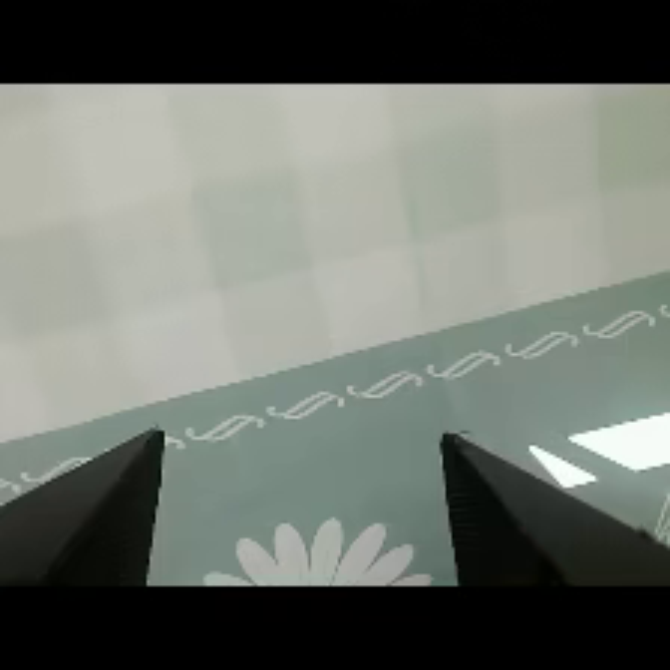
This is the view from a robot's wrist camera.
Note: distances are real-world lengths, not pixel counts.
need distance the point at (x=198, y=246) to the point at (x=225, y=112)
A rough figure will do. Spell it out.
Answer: Five centimetres.
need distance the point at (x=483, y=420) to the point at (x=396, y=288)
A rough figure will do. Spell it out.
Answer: Seven centimetres.
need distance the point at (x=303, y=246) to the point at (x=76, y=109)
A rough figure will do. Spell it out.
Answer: Nine centimetres.
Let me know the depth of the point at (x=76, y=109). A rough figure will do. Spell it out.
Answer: Twenty-five centimetres.
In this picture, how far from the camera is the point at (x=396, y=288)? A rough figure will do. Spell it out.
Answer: Twenty-nine centimetres.
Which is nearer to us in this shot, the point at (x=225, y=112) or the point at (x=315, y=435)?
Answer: The point at (x=225, y=112).
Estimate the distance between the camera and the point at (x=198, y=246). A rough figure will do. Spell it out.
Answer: Twenty-seven centimetres.
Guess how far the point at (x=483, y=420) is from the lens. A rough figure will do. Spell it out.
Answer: Thirty-two centimetres.
